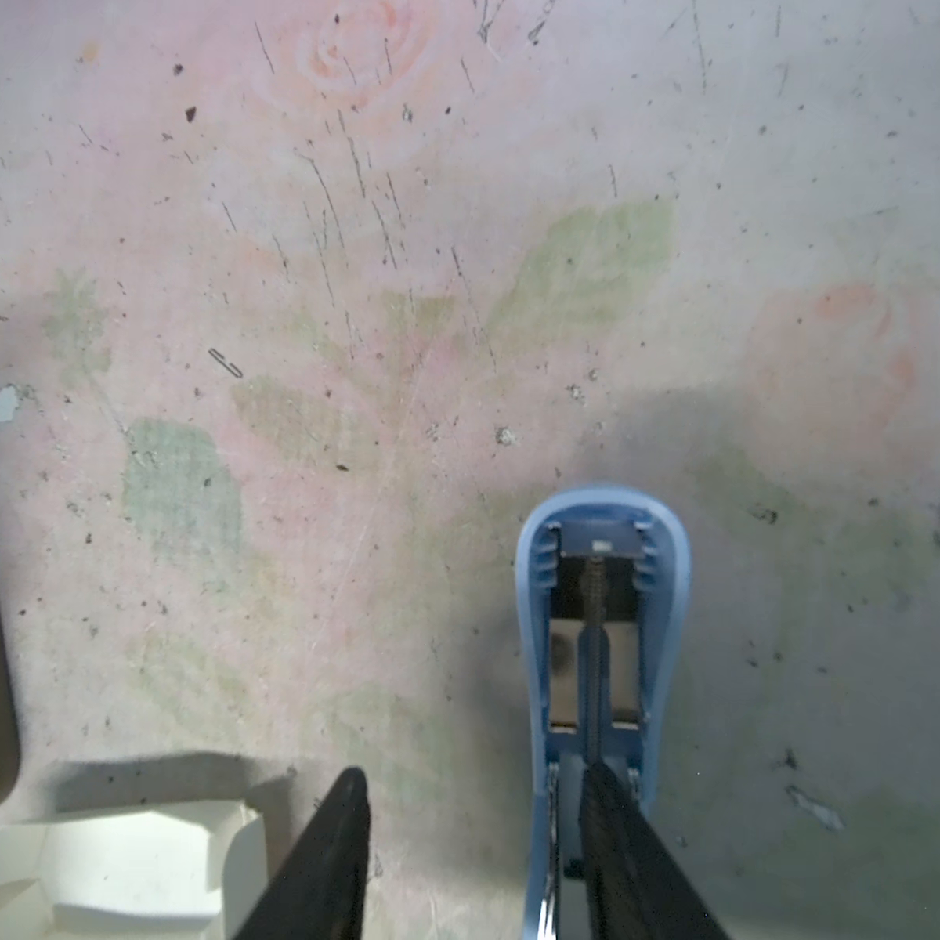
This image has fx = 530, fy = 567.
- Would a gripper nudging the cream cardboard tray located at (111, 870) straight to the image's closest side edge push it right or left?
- left
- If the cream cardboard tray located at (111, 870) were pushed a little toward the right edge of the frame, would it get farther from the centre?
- no
